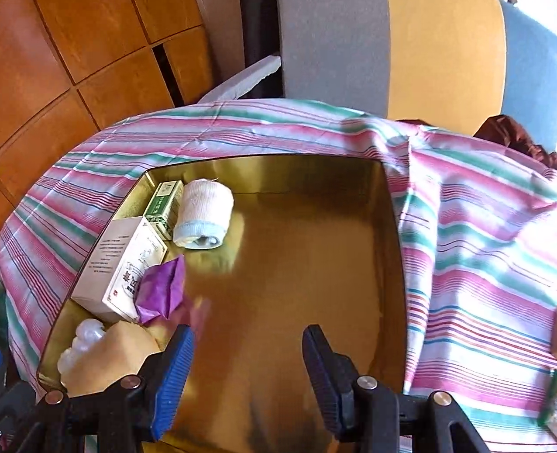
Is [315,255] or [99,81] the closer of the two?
[315,255]

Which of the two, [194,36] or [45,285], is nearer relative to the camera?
[45,285]

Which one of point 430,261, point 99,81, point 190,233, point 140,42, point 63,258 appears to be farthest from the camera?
point 140,42

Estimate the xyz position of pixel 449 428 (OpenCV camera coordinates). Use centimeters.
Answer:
(5.1, 5.4, 4.8)

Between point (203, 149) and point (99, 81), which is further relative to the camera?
point (99, 81)

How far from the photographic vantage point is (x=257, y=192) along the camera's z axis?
12.16 inches

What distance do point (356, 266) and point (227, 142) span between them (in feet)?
0.920

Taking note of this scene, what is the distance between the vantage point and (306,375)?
17.4 cm

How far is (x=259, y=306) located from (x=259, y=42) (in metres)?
1.006

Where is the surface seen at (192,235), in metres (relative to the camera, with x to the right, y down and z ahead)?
(-0.080, 0.007, 0.242)

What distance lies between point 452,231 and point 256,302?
0.708 feet

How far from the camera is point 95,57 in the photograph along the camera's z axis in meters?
0.629

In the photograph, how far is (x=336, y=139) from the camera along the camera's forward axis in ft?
1.200

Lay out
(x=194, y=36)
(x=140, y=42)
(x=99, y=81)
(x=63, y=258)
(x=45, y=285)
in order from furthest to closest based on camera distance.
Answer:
(x=194, y=36) → (x=140, y=42) → (x=99, y=81) → (x=63, y=258) → (x=45, y=285)

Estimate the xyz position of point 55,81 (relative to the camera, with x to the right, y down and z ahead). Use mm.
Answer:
(-669, -496, 532)

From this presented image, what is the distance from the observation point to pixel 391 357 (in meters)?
0.151

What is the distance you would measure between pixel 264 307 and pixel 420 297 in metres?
0.132

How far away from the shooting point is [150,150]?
44.6 centimetres

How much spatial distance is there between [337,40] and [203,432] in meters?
0.960

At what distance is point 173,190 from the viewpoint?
0.293 metres

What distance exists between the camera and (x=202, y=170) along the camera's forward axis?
0.967ft

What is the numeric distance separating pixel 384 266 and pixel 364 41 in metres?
0.777

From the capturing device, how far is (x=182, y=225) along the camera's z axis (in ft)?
0.806
